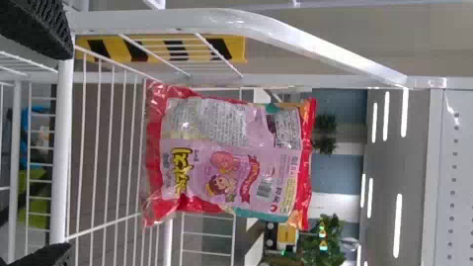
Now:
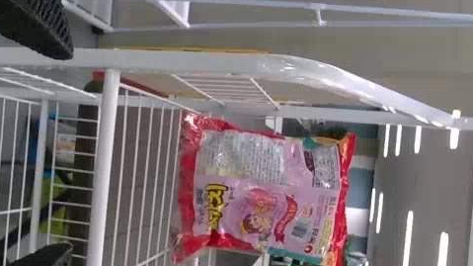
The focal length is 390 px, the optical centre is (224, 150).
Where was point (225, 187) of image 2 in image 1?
[190, 150]
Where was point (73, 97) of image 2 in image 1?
[46, 77]
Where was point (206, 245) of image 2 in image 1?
[176, 209]
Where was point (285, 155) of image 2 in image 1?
[247, 119]
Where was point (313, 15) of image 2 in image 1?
out of view
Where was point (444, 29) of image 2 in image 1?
[417, 7]
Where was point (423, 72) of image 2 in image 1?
[397, 50]
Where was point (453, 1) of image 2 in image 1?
out of view
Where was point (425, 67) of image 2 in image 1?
[399, 45]
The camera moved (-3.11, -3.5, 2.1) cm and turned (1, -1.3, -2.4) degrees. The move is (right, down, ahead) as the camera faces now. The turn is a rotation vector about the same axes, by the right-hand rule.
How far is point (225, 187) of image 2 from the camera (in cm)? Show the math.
In image 1: (190, 150)
Lens distortion: small
With the camera's turn undone = (190, 150) rotated by (-1, 1.3, 2.4) degrees = (199, 156)
Parallax in y = 156 − 187 = -31 px
Pixels from centre = 156 − 150 = 6 px
Depth = (focal length × move down − pixels from centre × move ahead) ÷ parallax = (390 × (-3.5) − 6 × 2.1) ÷ (-31) = (-1365 − 12.6) ÷ (-31) = -1377.6 ÷ (-31) = 44.4 cm
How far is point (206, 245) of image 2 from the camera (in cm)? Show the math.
In image 1: (176, 209)
Lens distortion: small
With the camera's turn undone = (176, 209) rotated by (-1, 1.3, 2.4) degrees = (182, 214)
Parallax in y = 214 − 245 = -31 px
Pixels from centre = 214 − 150 = 64 px
Depth = (focal length × move down − pixels from centre × move ahead) ÷ parallax = (390 × (-3.5) − 64 × 2.1) ÷ (-31) = (-1365 − 134.4) ÷ (-31) = -1499.4 ÷ (-31) = 48.4 cm
